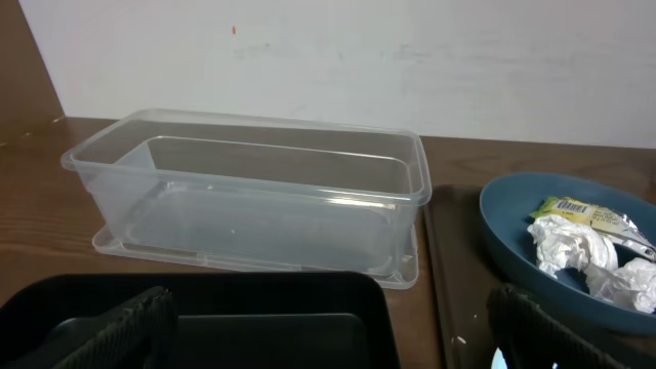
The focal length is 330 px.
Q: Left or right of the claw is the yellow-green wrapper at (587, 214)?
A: right
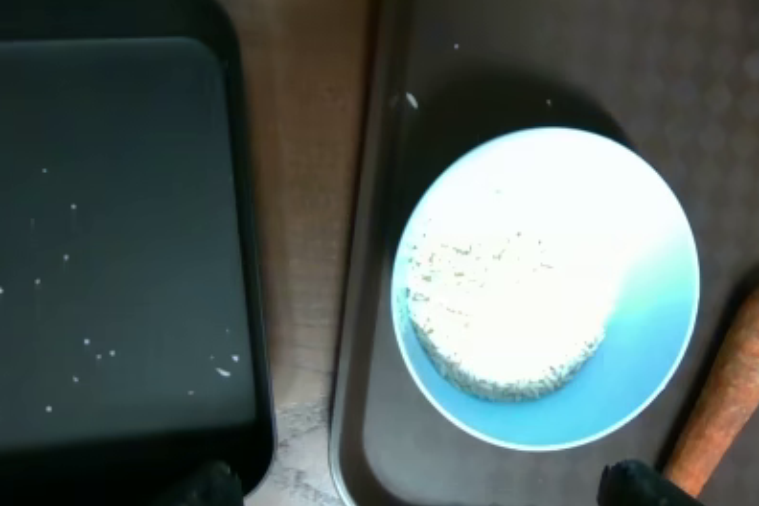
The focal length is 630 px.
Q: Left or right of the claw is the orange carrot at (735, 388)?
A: right
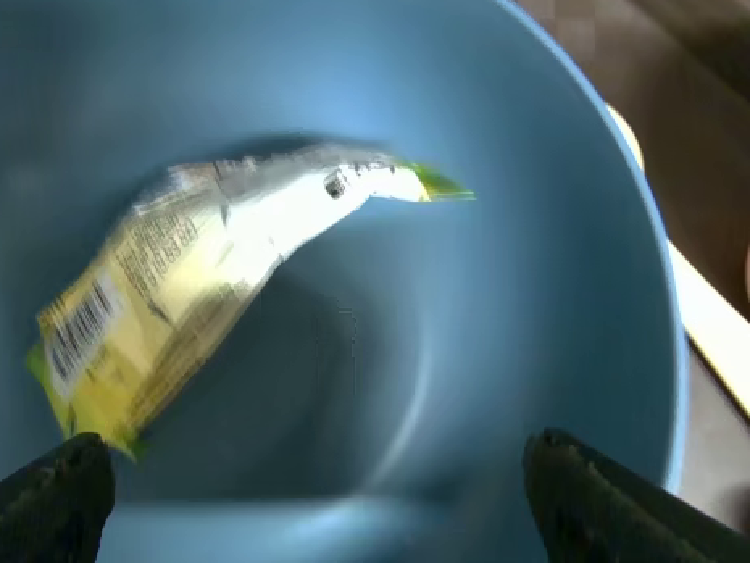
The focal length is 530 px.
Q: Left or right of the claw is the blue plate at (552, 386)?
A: right
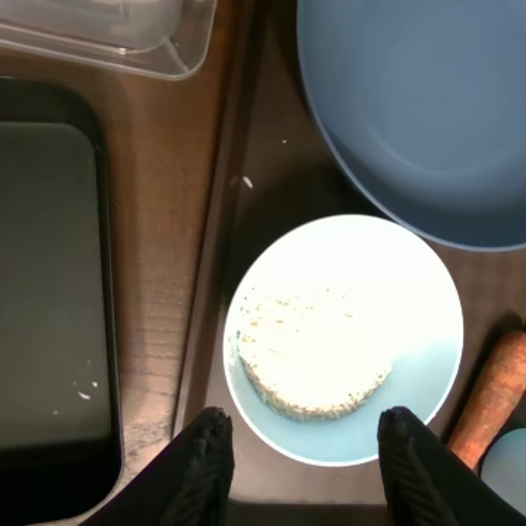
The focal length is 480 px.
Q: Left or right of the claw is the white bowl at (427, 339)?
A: right
